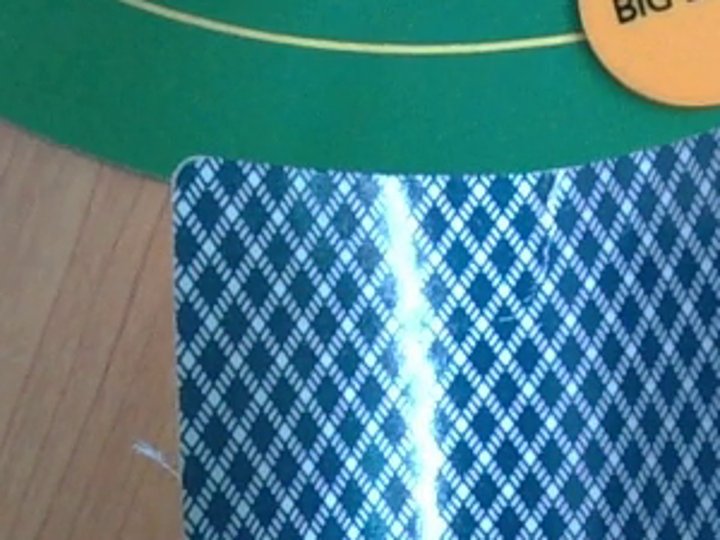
Prompt: Quick one: the point at x=339, y=457 or the point at x=171, y=375, which is farther out from the camera?
Response: the point at x=171, y=375

Prompt: Quick one: the point at x=663, y=46 or the point at x=236, y=476, which is farther out from the camera?
Response: the point at x=663, y=46

Prompt: Length of the straight line joining the point at x=339, y=457 and the point at x=378, y=332? Use centimetres.
Response: 1.1 cm

Prompt: Checking: how far is the point at x=272, y=524 from my camera right now? Use centimetres.
Response: 7.5 cm

Prompt: Between the point at x=171, y=375 and the point at x=236, y=476, how far is it? Use centimetres.
Response: 14.3 cm

Prompt: What is the distance between the point at x=663, y=46 and the point at x=272, y=524, measured point to point? Use centimetres.
Response: 14.9 cm

Prompt: what is distance of the point at x=536, y=265 to the camera
Use centimetres.
Response: 7.6 cm

Prompt: Distance of the point at x=378, y=332 from the lens? Use centimetres.
Response: 7.7 cm

